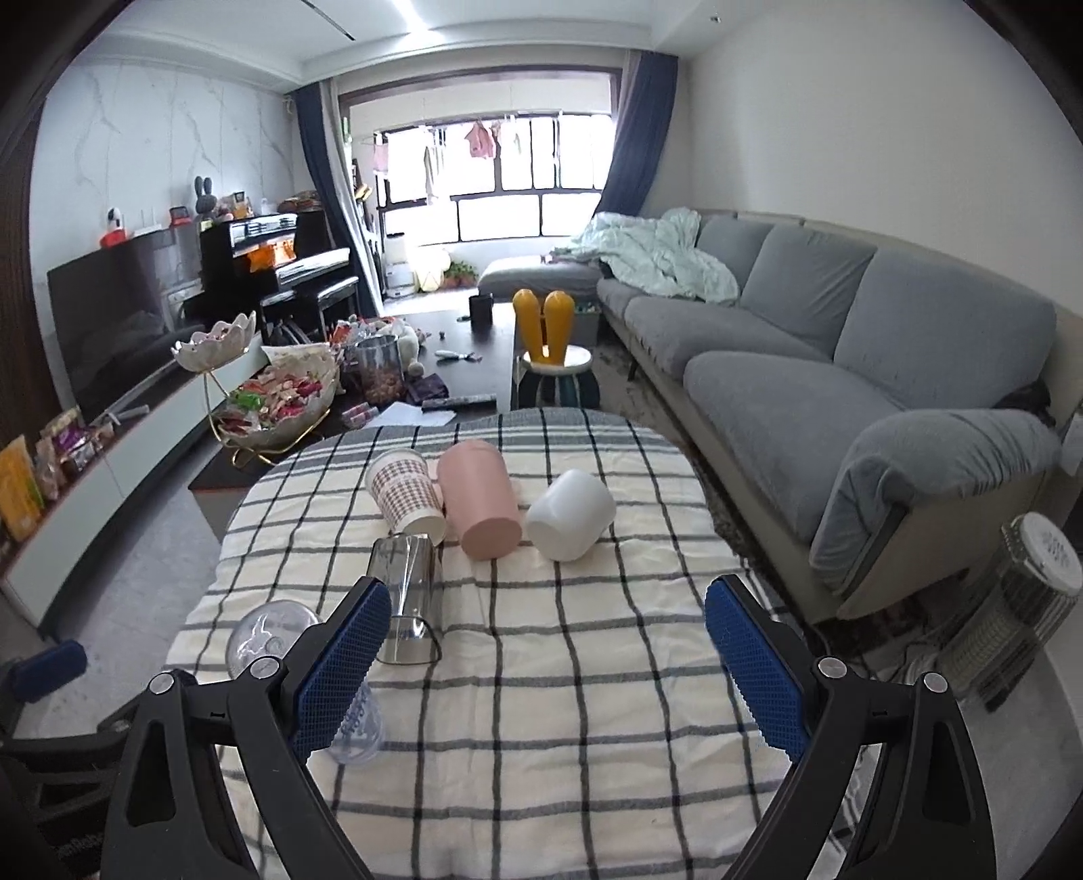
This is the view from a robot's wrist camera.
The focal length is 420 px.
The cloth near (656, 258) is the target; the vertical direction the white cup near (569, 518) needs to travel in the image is up.
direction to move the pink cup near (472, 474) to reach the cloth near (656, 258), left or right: right
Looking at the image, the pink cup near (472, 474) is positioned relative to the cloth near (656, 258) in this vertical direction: down.
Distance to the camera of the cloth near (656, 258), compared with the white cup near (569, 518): farther.
